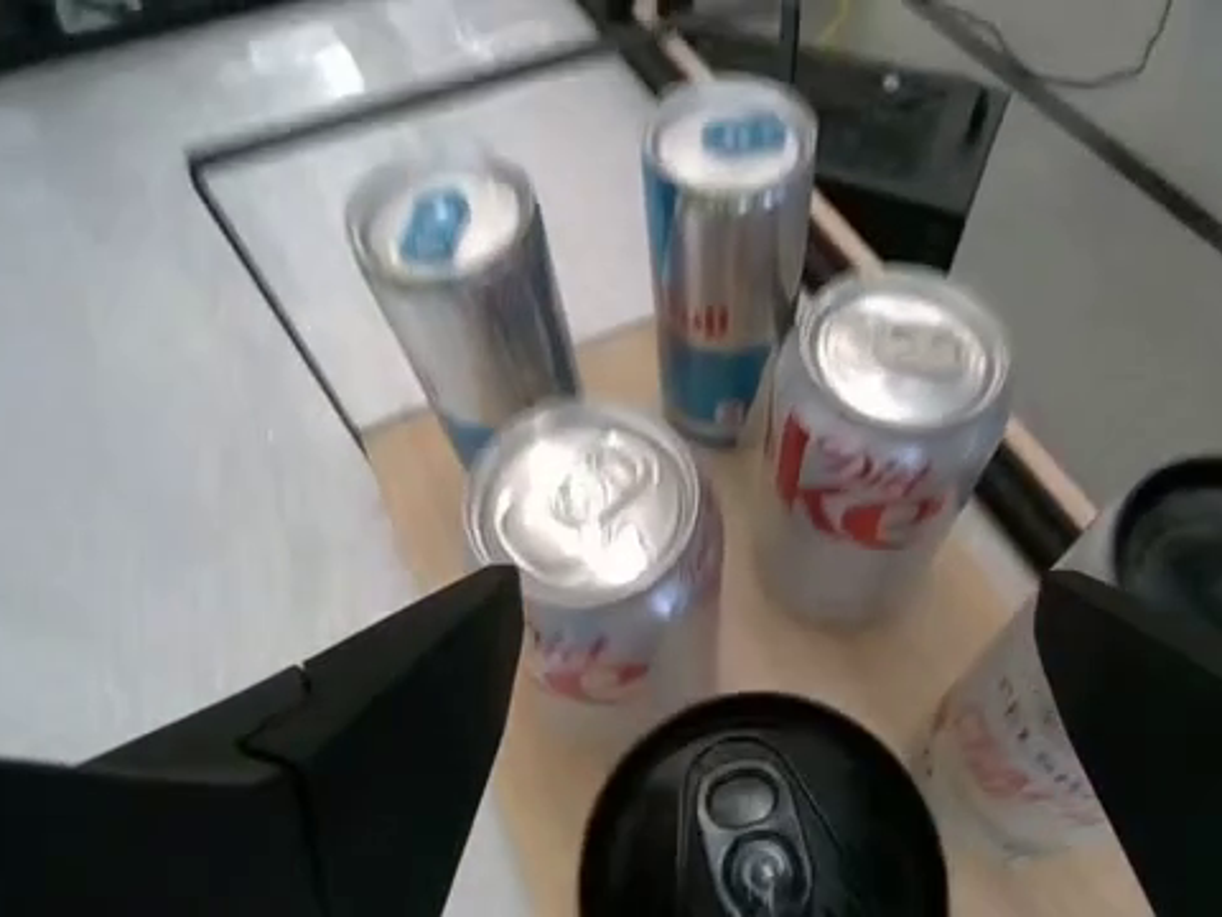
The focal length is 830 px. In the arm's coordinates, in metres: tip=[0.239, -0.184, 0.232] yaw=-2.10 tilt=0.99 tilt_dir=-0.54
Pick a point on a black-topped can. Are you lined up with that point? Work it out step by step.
Black-topped can: at (762, 803)
Where the gripper would land if lowered vertically: (771, 680)
Gap right in the picture ≈ -0.002 m
Gap up in the picture ≈ -0.019 m
Picture right, in the arm's axes = (cos(yaw), sin(yaw)) = (cos(-2.10), sin(-2.10)) = (-0.505, -0.863)
Picture up, in the arm's axes = (-sin(yaw), cos(yaw)) = (0.863, -0.505)
Move = gap right × picture right + gap up × picture up = -0.002 × (-0.505, -0.863) + (-0.019) × (0.863, -0.505) = (-0.015, 0.011) m
New position = tip + move = (0.239, -0.184) + (-0.015, 0.011) = (0.224, -0.173) m
Length of the move = √((-0.015)² + 0.011²) = 0.019 m
Lined up (within 0.02 m)? 0.019 < 0.02, so yes
